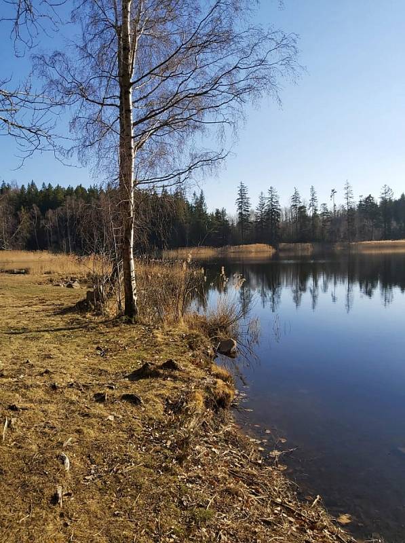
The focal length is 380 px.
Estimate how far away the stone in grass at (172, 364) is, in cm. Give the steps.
Endpoints: (160, 366), (182, 367)
Real size ≈ 30.0 cm
Size in pixels = √((182 - 160)² + (367 - 366)²) = 22 px
Depth = focal length · real size / size in pixels = 380 · 30.0 / 22 = 518.2 cm
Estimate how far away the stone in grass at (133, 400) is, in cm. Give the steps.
Endpoints: (122, 395), (142, 403)
Real size ≈ 23.6 cm
Size in pixels = √((142 - 122)² + (403 - 395)²) = 22 px
Depth = focal length · real size / size in pixels = 380 · 23.6 / 22 = 407.6 cm
